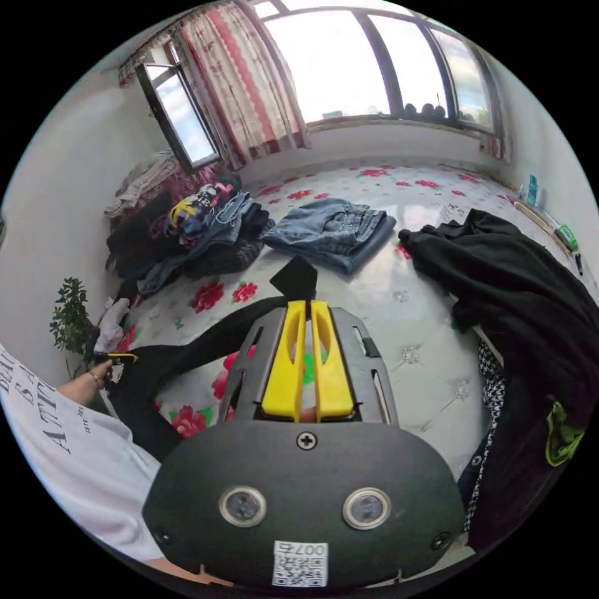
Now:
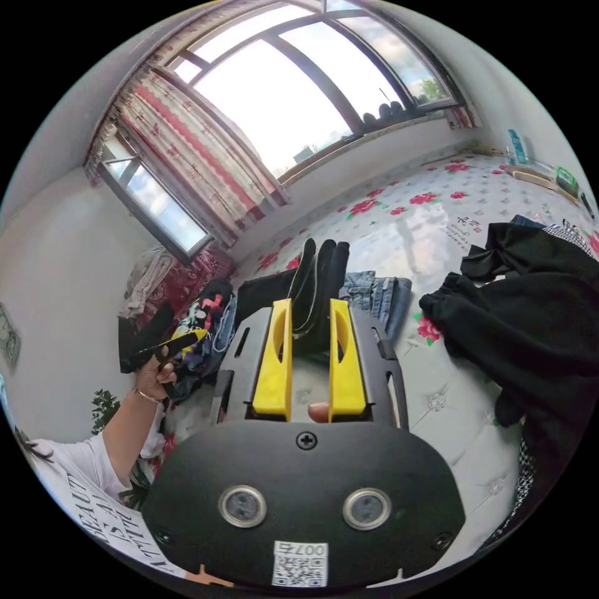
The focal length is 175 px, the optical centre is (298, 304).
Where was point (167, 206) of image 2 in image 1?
[187, 118]
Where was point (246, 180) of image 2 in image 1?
[275, 113]
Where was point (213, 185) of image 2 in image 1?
[242, 109]
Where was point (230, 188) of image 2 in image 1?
[258, 116]
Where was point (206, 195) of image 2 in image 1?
[231, 116]
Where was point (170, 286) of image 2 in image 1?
[167, 190]
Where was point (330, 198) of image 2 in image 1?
[345, 158]
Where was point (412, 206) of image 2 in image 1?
[415, 185]
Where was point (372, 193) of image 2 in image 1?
[385, 166]
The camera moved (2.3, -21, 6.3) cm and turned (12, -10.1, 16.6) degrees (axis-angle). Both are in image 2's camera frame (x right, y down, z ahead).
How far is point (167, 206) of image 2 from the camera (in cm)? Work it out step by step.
In image 1: (187, 118)
Lens distortion: too large to triangulate
Estimated depth ≈ 135.2 cm
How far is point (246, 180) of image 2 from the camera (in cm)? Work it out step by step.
In image 1: (275, 113)
Lens distortion: too large to triangulate
Estimated depth ≈ 115.7 cm
